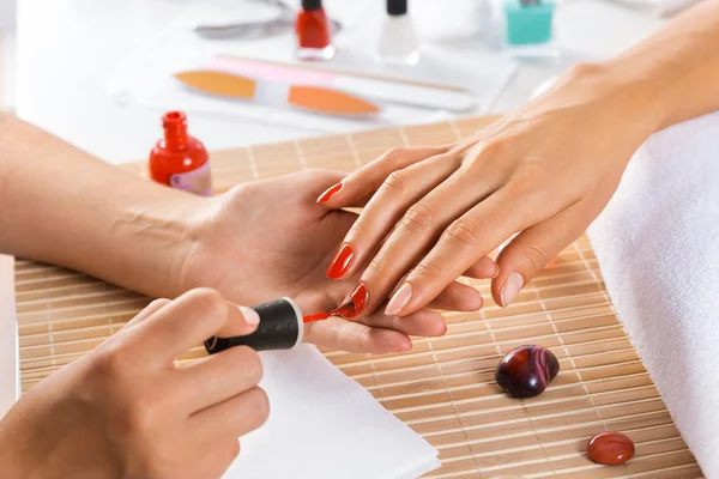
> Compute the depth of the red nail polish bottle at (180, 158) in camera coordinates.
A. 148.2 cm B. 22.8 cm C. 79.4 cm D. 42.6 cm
C.
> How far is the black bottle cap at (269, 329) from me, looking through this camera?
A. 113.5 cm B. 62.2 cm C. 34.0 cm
B.
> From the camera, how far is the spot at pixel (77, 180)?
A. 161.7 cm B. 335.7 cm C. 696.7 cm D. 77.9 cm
D.
